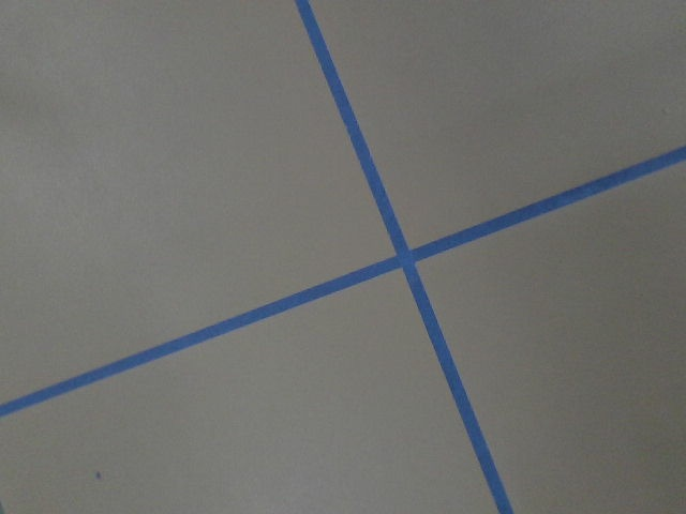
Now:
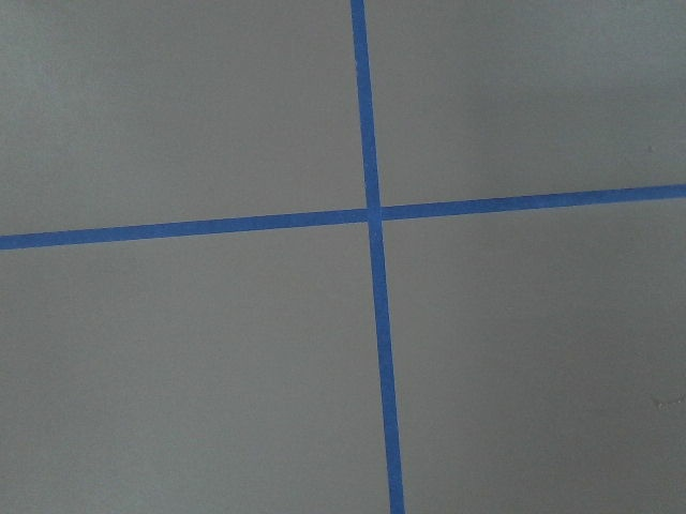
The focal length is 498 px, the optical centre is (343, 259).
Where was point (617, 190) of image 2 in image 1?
[641, 163]
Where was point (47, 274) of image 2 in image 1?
[142, 391]
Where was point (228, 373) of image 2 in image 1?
[317, 437]
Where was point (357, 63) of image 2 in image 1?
[349, 123]
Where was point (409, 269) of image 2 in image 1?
[454, 300]
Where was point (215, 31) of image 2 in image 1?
[216, 137]
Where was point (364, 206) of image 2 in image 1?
[394, 254]
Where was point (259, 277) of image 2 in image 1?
[319, 345]
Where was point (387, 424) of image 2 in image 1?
[474, 450]
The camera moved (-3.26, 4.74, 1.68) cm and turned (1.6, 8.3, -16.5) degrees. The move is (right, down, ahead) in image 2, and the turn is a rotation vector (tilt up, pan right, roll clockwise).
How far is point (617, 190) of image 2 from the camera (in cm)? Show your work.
Match in image 1: (641, 163)
Lens distortion: small
Corrected for the turn = (641, 163) rotated by (-1.6, -8.3, 16.5) degrees = (562, 256)
Disparity in y = 256 - 190 = 66 px
Pixels from centre = 256 - 259 = -3 px
Depth = (focal length · move down - pixels from centre · move ahead) / disparity = (498 · 4.74 - (-3) · 1.68) / 66 = (2360.52 - (-5.04)) / 66 = 2365.56 / 66 = 35.8 cm
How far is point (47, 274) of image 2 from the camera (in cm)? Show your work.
Match in image 1: (142, 391)
Lens distortion: small
Corrected for the turn = (142, 391) rotated by (-1.6, -8.3, 16.5) degrees = (16, 338)
Disparity in y = 338 - 274 = 64 px
Pixels from centre = 338 - 259 = 79 px
Depth = (focal length · move down - pixels from centre · move ahead) / disparity = (498 · 4.74 - 79 · 1.68) / 64 = (2360.52 - 132.72) / 64 = 2227.8 / 64 = 34.8 cm
